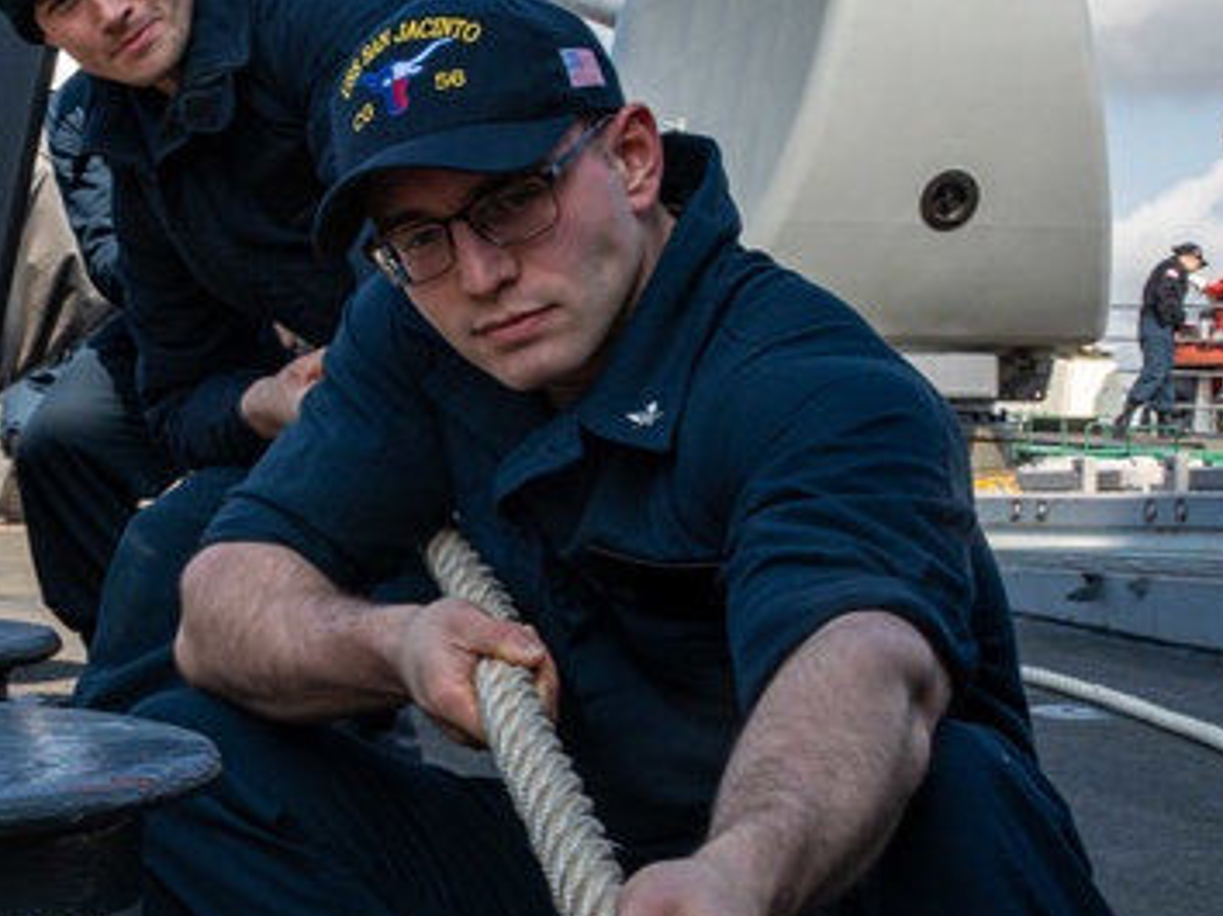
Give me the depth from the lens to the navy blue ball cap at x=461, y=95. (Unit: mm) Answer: Somewhere near 1708 mm.
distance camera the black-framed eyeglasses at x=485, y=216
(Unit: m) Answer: Estimated at 1.745 m.
